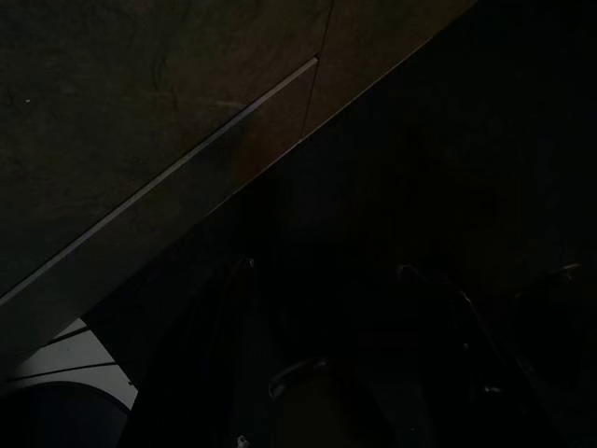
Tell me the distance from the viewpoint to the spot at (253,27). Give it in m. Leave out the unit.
0.253

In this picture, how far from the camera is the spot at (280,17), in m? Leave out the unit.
0.268

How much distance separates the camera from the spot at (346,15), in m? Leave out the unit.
0.342

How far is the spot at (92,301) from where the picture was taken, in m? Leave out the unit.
0.531

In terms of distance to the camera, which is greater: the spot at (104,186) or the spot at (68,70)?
spot at (104,186)

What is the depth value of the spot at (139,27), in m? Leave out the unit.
0.183

